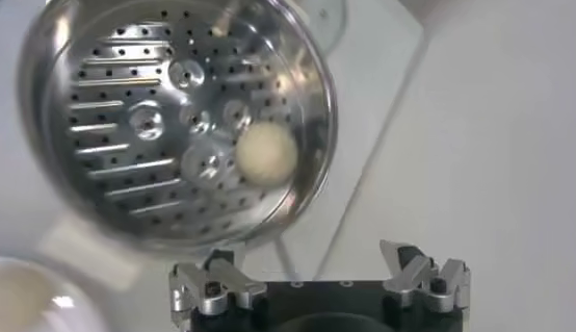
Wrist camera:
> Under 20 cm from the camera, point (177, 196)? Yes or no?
no
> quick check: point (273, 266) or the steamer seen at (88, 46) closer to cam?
the steamer seen at (88, 46)
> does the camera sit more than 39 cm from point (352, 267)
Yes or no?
yes
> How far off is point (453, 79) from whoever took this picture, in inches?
24.4 in
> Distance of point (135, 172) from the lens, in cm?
36.7 cm
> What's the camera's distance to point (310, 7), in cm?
66.1 cm
